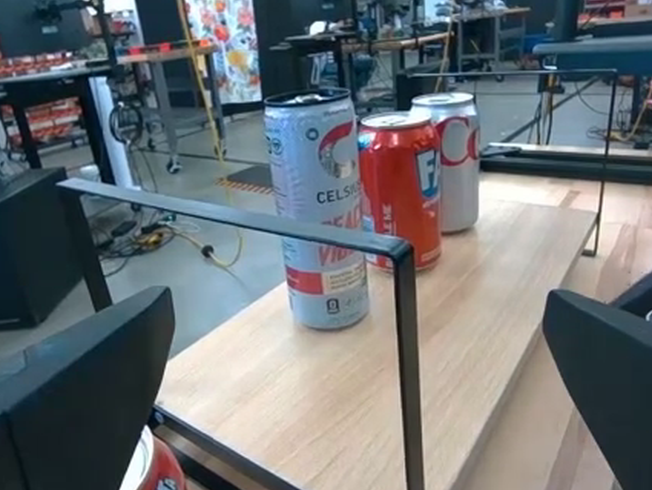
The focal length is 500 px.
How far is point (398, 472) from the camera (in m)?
0.228
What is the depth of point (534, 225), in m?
0.449
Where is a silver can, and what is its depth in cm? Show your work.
Location: (445, 108)
Opposite edges: (439, 94), (472, 224)
Size in pixels = √((472 - 439)² + (224 - 94)²) = 134 px
Physical size ≈ 12.4 cm
Distance from the camera = focal length × physical size / size in pixels = 500 × 12.4 / 134 = 46.3 cm
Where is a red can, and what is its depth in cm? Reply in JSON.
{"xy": [398, 135], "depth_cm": 37.6}
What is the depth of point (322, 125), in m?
0.306
